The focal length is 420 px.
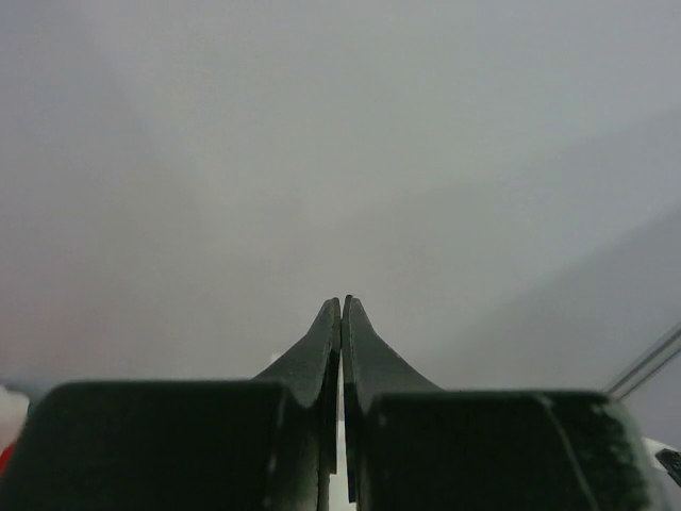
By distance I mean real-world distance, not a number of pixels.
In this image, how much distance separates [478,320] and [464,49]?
39.1 cm

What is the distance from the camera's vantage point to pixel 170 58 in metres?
0.347

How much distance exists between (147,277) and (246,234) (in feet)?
0.421

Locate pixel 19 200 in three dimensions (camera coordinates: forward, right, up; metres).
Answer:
(0.398, -0.316, 0.055)

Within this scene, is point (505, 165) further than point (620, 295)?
No

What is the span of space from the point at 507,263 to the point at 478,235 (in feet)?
0.242

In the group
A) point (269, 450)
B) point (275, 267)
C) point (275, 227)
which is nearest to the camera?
point (269, 450)

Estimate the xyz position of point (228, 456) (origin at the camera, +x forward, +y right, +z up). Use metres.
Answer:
(0.030, -0.009, -0.014)

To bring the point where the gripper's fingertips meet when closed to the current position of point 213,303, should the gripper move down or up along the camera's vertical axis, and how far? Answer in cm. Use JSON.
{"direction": "down", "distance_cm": 4.0}

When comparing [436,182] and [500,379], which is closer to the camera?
[436,182]

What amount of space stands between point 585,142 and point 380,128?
0.243m

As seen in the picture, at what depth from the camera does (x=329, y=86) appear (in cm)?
38.4

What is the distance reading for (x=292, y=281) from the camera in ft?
1.712

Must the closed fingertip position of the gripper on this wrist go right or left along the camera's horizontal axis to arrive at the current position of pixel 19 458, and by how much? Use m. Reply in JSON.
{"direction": "left", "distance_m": 0.022}

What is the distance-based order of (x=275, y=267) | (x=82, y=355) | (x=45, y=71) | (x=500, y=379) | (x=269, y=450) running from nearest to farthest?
(x=269, y=450), (x=45, y=71), (x=275, y=267), (x=82, y=355), (x=500, y=379)

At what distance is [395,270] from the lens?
0.540 meters

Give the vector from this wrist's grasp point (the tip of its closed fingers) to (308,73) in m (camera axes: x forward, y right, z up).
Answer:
(0.225, -0.033, 0.184)

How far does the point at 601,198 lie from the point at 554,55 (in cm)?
21.0

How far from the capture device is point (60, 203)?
40.8cm

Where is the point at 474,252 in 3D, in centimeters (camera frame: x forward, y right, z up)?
(54.4, 16.7, 0.6)

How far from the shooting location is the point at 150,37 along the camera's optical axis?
336 mm

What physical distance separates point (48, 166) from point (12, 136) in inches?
1.35

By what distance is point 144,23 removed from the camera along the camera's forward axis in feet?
1.080

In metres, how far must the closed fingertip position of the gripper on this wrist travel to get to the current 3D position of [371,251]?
0.367

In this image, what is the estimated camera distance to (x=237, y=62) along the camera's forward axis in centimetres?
35.8

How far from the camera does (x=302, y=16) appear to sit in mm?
345

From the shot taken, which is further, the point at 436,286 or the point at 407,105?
the point at 436,286
